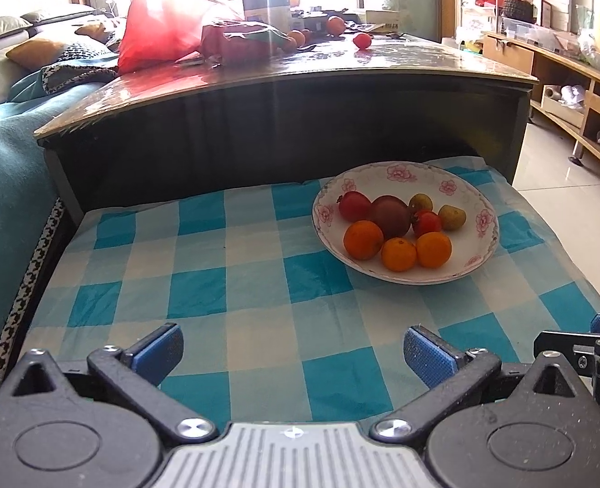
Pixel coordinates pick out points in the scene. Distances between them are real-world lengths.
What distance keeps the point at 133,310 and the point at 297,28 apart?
1.933 feet

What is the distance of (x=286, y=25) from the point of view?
0.55 metres

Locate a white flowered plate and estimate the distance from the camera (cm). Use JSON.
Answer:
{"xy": [399, 174], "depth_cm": 36.8}

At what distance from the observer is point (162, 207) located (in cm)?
37.8

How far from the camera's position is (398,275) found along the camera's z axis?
28.0 cm

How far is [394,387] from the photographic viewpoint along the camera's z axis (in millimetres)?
217

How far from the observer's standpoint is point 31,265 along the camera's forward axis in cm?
29.1

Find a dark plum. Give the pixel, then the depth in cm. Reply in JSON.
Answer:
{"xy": [391, 216], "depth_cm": 29.7}

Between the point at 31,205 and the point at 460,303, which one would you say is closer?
the point at 460,303

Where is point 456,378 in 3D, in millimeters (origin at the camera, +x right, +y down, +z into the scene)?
(41, 35, 77)

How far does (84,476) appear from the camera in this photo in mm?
39

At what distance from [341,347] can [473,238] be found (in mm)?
165

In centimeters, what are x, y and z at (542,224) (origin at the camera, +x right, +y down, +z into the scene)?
(28.2, -2.4, 32.0)

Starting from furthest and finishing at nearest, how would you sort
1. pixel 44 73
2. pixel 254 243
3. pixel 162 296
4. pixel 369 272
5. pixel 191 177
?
pixel 44 73, pixel 191 177, pixel 254 243, pixel 162 296, pixel 369 272

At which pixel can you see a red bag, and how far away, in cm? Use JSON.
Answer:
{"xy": [163, 26], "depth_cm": 51.7}

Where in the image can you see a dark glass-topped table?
(290, 69)

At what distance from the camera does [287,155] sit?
14.89 inches

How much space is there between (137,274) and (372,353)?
24.0cm

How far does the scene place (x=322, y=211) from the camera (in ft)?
1.07

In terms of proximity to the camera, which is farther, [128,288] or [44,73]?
[44,73]

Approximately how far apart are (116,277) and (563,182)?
125.4 centimetres
